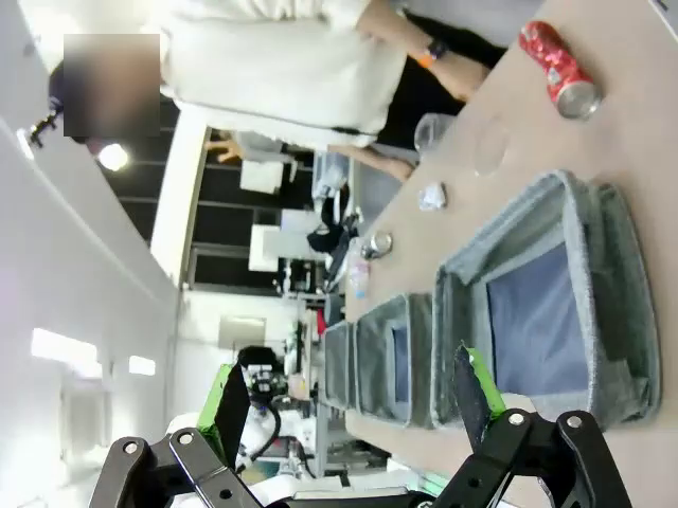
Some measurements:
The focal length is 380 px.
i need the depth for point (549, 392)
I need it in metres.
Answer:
0.357 m
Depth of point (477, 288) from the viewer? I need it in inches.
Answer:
20.3 in
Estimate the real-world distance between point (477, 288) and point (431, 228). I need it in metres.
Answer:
0.221 m
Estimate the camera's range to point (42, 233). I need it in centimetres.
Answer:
202.6 cm
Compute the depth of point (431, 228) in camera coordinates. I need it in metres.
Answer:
0.712 m
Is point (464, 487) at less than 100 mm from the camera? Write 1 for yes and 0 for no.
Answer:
1
